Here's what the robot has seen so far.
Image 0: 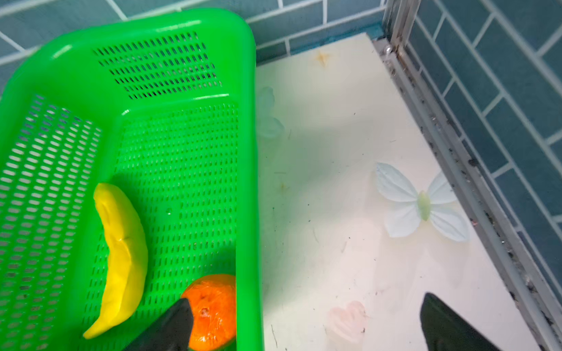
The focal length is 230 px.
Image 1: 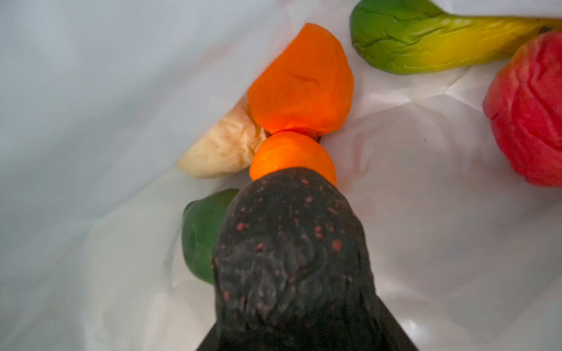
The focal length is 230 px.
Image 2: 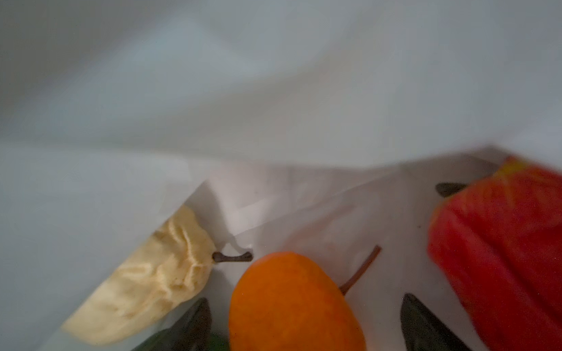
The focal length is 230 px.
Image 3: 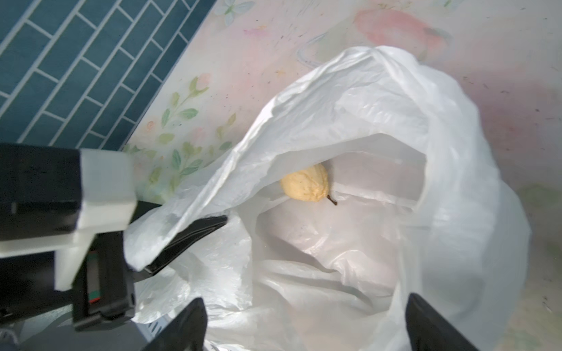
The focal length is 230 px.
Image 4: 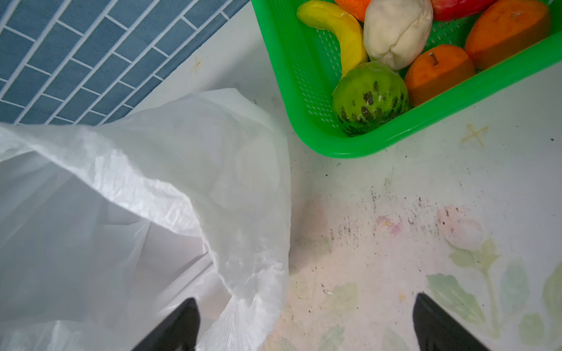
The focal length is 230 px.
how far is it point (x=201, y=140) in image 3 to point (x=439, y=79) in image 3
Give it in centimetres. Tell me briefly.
About 47 cm.
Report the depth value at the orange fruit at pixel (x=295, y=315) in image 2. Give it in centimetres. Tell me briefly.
I'd estimate 8 cm.
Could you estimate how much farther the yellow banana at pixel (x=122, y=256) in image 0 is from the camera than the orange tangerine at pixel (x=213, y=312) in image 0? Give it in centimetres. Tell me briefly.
Something like 4 cm.
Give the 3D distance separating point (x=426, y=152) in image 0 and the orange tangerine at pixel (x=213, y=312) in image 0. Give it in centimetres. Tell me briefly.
Roughly 27 cm.
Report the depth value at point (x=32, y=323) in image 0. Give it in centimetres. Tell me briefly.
24 cm.
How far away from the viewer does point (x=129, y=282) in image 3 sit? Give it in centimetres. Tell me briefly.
17 cm from the camera.
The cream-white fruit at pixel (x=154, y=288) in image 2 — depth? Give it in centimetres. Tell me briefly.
It's roughly 11 cm from the lens.
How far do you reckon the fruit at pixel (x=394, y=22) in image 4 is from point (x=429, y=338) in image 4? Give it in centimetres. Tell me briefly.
roughly 25 cm
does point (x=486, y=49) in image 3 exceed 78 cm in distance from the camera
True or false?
False
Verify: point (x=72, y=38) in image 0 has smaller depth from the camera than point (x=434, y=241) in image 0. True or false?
False
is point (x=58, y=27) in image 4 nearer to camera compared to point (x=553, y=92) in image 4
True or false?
False
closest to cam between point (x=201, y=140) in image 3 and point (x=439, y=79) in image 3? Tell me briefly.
Point (x=439, y=79) in image 3 is the nearer one.
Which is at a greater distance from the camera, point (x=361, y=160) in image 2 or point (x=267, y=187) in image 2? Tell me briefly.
My answer is point (x=267, y=187) in image 2.
